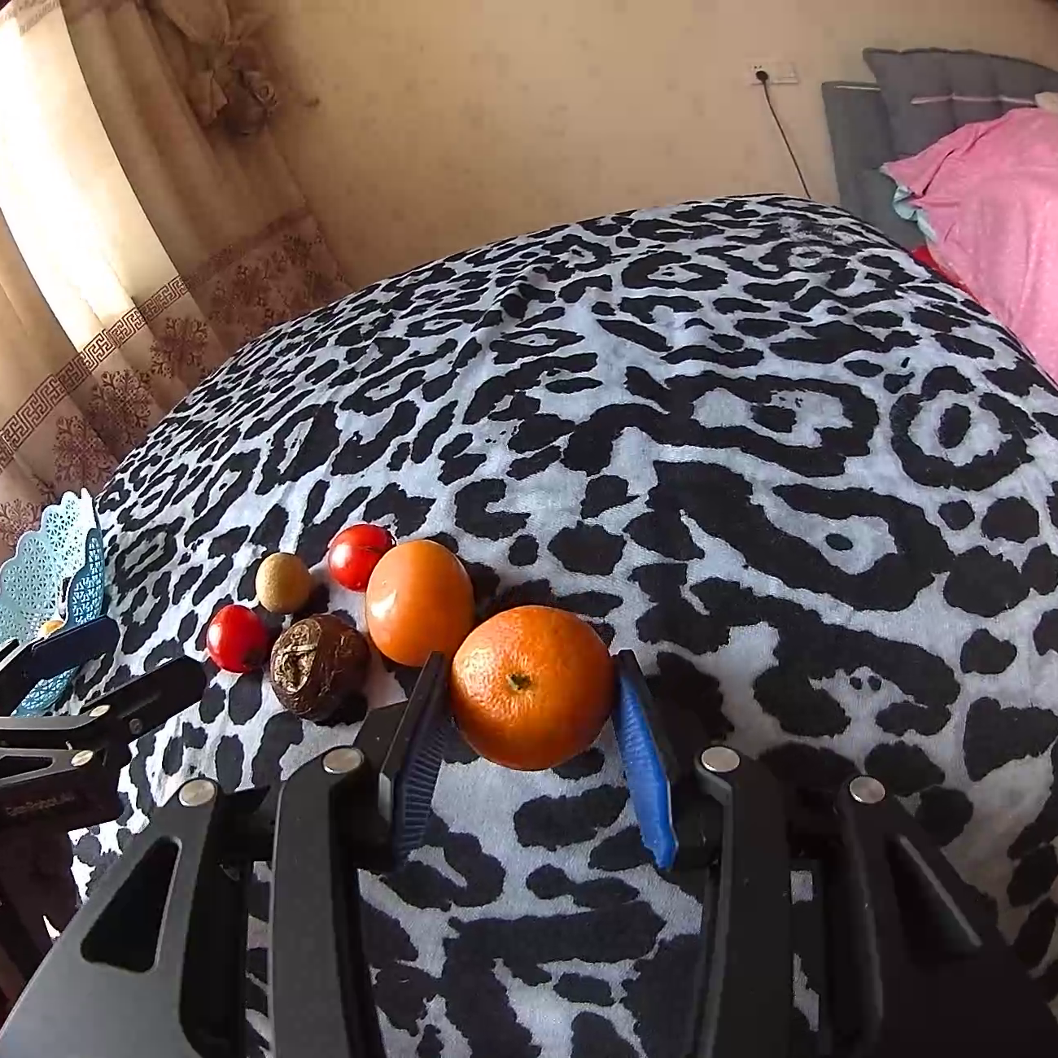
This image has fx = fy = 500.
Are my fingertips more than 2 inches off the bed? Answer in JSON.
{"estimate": false}
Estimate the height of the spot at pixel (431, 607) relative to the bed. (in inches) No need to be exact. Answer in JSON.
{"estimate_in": 1}
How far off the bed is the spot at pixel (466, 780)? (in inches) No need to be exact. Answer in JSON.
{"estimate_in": 0}
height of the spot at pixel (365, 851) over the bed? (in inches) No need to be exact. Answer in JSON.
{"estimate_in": 3}
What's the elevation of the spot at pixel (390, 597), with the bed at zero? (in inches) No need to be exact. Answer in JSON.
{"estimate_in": 1}
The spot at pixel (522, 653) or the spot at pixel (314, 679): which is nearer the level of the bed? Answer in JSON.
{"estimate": "spot at pixel (314, 679)"}
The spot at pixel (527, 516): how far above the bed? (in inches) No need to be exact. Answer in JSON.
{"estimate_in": 0}
